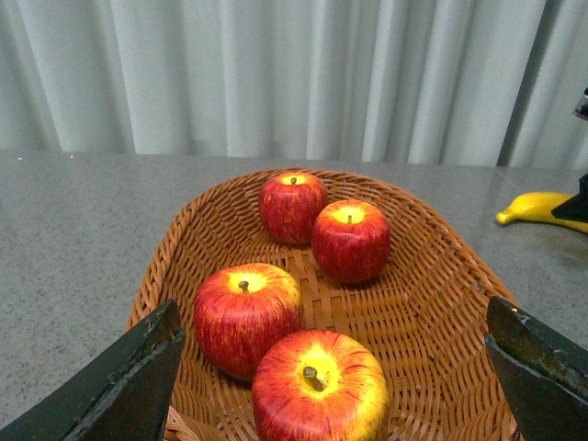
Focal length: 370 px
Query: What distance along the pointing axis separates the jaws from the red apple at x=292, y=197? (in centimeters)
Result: Approximately 23.4 centimeters
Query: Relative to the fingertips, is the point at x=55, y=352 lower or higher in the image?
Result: Lower
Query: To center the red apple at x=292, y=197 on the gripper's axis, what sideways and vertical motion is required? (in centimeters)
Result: Left 0.9 centimeters / down 8.0 centimeters
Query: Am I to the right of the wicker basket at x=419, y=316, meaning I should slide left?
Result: No
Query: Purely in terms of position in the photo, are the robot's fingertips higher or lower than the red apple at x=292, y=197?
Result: Lower
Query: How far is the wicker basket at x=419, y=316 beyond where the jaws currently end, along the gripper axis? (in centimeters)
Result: Approximately 14.0 centimeters
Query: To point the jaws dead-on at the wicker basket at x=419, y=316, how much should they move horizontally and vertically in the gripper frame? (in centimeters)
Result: Right 9.2 centimeters / down 14.0 centimeters
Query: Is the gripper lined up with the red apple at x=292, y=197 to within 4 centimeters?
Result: No
